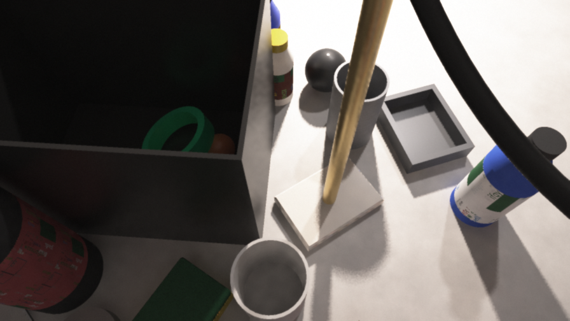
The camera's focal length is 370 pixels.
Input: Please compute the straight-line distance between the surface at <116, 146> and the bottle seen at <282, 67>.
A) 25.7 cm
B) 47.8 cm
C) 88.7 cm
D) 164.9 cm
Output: A
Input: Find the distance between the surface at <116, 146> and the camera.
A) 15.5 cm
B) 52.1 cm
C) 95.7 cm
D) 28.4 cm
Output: B
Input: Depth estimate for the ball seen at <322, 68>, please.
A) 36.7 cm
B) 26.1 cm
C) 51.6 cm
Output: C
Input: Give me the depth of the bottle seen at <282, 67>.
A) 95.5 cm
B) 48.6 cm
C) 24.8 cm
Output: B
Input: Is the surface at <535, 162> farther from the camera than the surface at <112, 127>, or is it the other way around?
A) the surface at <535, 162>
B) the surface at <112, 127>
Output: B
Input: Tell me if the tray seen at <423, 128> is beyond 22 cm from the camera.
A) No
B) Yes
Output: B
